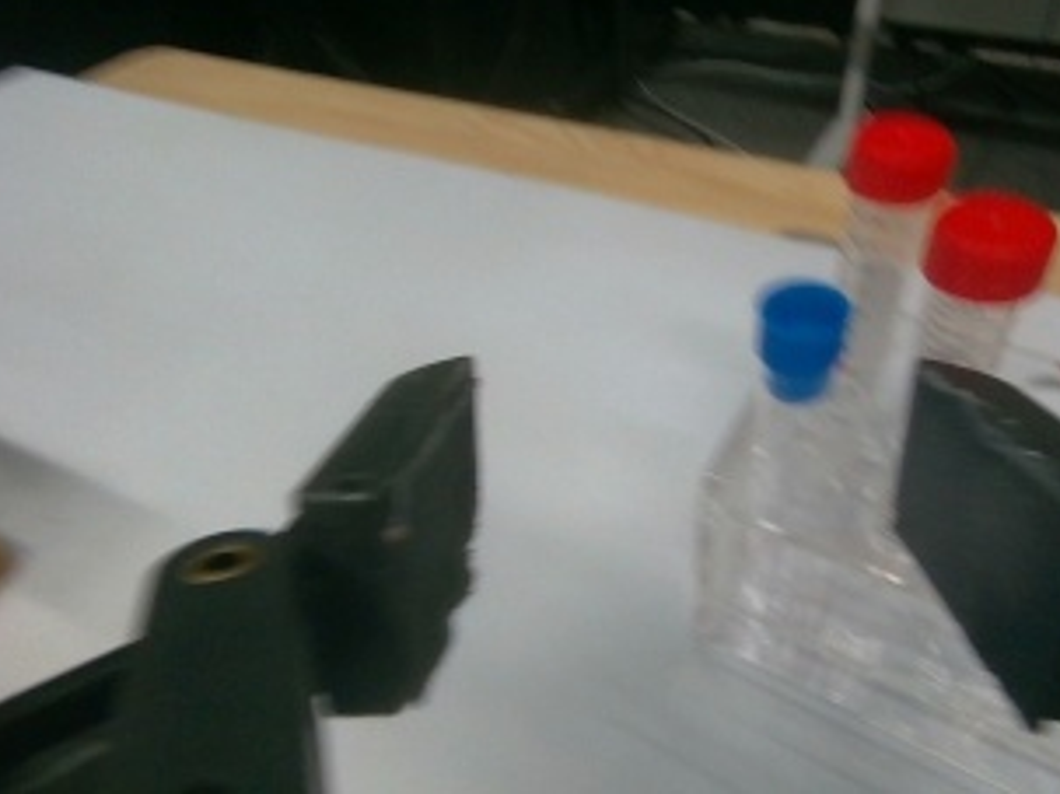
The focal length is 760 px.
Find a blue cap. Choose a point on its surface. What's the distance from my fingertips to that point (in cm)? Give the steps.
Where the fingertips would meet: pixel (674, 417), depth ≈ 11.2 cm
Blue cap: pixel (802, 306), depth ≈ 13.5 cm
Forward = object depth - fingertip depth = 13.5 - 11.2 = 2.3 cm
Right of the fingertips ≈ 2.5 cm
Down from the fingertips ≈ -1.8 cm
Distance = √(forward² + right² + down²) = √(2.3² + 2.5² + (-1.8)²) = 3.8 cm
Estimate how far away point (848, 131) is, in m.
1.59
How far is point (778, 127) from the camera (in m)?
1.70
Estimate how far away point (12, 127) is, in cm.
46.4
